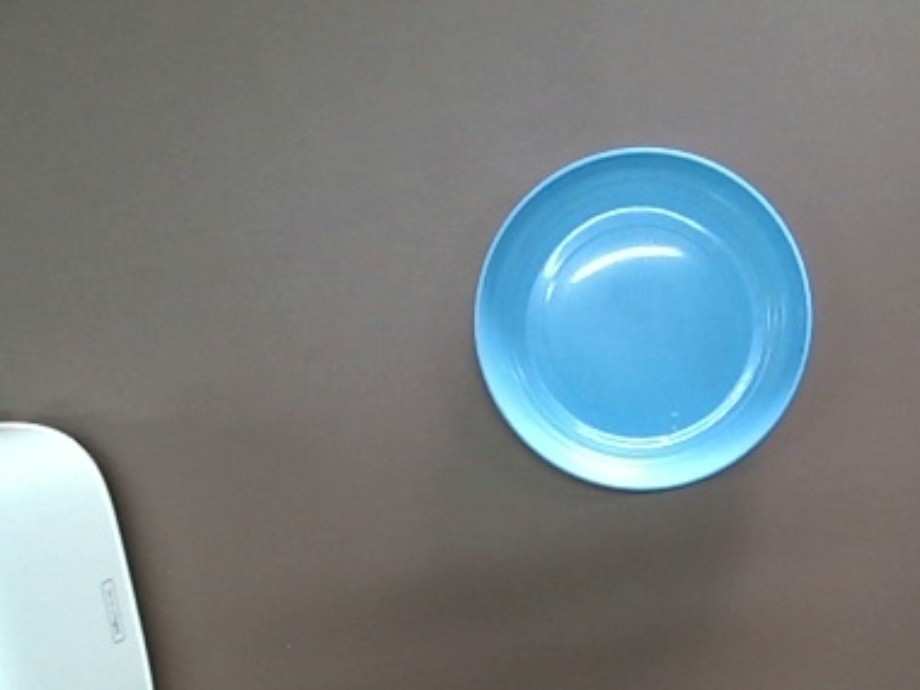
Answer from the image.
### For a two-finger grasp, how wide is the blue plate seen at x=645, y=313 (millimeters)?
198 millimeters.

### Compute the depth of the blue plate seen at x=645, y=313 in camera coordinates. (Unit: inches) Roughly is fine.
22 inches.

